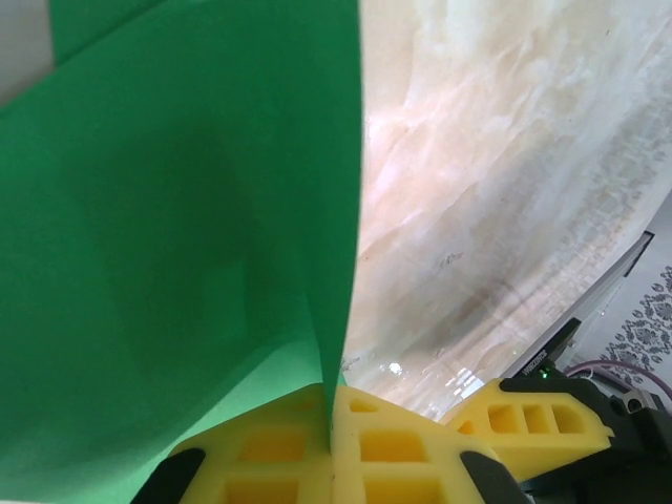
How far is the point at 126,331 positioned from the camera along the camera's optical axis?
7.3 centimetres

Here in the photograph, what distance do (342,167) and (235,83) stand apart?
30 mm

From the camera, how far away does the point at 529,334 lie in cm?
34.3

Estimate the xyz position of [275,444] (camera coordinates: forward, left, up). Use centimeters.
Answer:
(7.3, 0.9, -3.3)

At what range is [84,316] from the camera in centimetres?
6.6

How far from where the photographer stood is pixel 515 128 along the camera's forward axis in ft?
0.430

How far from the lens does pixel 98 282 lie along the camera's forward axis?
65mm

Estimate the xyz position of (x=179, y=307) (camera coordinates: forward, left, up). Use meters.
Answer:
(0.079, 0.029, -0.010)

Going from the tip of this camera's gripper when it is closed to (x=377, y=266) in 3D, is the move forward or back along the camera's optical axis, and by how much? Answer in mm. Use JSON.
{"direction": "forward", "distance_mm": 26}

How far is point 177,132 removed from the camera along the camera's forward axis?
61 millimetres

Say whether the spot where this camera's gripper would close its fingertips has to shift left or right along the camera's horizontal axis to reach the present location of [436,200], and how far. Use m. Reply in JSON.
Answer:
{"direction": "right", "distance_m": 0.031}

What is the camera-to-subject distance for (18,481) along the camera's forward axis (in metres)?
0.075

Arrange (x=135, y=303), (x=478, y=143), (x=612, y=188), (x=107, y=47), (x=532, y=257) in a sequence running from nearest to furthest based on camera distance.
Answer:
1. (x=107, y=47)
2. (x=135, y=303)
3. (x=478, y=143)
4. (x=532, y=257)
5. (x=612, y=188)

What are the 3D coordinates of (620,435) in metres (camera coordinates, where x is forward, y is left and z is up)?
(0.138, -0.098, -0.061)

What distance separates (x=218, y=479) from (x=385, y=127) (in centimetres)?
7.3

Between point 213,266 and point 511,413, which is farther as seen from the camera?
point 511,413

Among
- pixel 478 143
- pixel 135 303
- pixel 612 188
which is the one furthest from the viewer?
pixel 612 188

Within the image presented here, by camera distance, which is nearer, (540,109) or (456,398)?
(540,109)

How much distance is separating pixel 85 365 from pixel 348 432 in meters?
0.047

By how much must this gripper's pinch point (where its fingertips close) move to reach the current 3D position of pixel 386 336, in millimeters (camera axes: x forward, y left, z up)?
(58, -20, 5)

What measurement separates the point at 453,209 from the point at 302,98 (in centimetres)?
7.7

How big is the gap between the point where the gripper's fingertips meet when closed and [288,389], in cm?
3.0

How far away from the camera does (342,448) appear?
6.5 cm

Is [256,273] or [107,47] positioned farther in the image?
[256,273]

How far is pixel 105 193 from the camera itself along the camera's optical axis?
0.192 feet

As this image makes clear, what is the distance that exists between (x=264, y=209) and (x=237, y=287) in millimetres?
18
